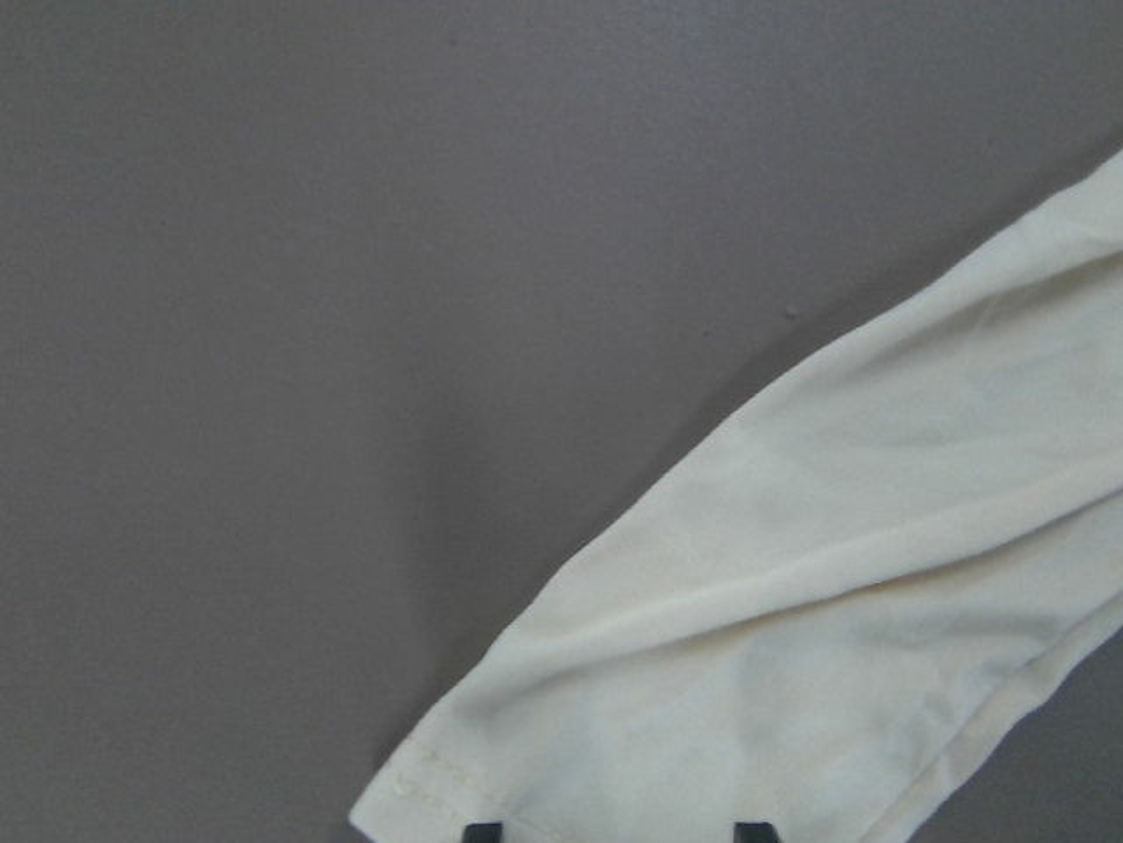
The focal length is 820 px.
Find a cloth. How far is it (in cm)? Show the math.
Pixel: (871, 571)
Edges: (698, 445), (983, 760)
Size in pixels = √((983 - 698)² + (760 - 445)²) = 425 px
Real size ≈ 9.4 cm
Depth = focal length · real size / size in pixels = 820 · 9.4 / 425 = 18.1 cm
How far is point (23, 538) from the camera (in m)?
0.154
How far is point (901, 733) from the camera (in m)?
0.177
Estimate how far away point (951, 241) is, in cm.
19.5
